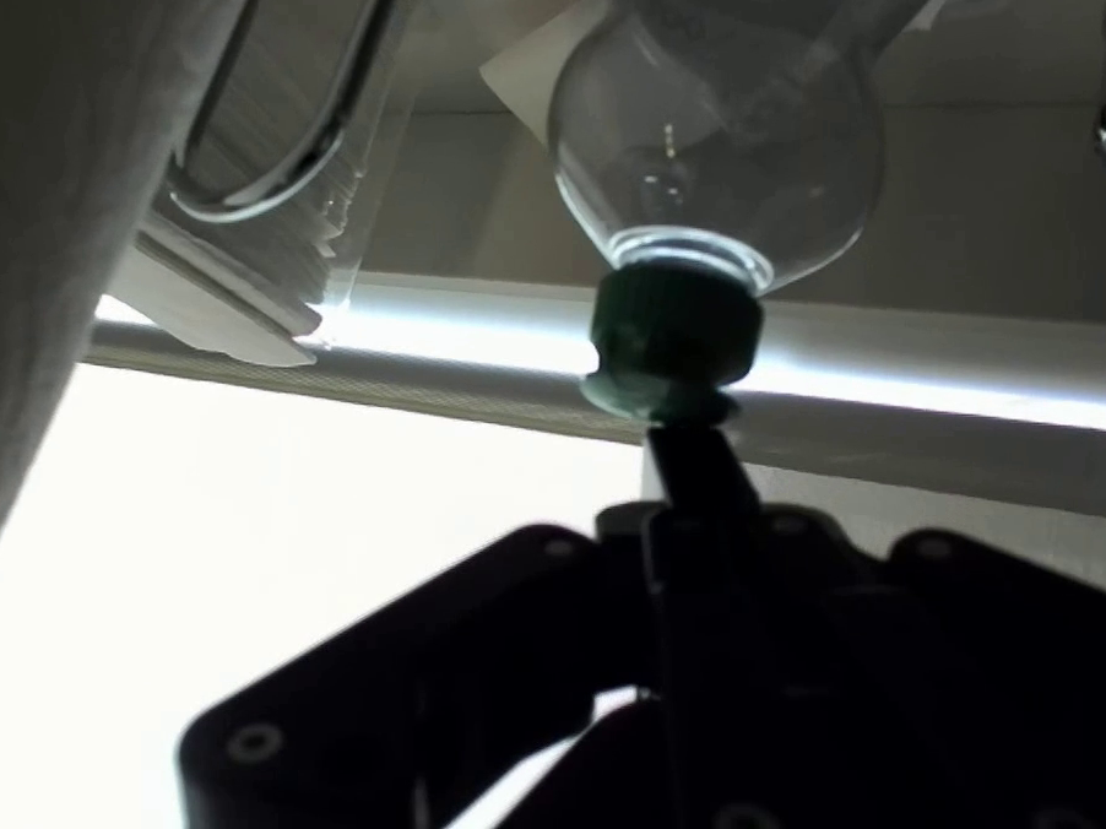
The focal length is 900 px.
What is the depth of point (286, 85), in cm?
34.8
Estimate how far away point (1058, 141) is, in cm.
38.5
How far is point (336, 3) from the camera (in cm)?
37.5
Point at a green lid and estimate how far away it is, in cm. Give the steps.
Location: (672, 337)
Opposite edges: (590, 330), (753, 361)
Size in pixels = sqrt((753 - 590)^2 + (361 - 330)^2) = 166 px
Physical size: about 2.9 cm
Distance = focal length * physical size / size in pixels = 900 * 2.9 / 166 = 15.7 cm
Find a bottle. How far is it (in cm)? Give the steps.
Location: (715, 142)
Opposite edges: (550, 105), (871, 207)
Size in pixels = sqrt((871 - 550)^2 + (207 - 105)^2) = 337 px
Physical size: about 6.2 cm
Distance = focal length * physical size / size in pixels = 900 * 6.2 / 337 = 16.6 cm
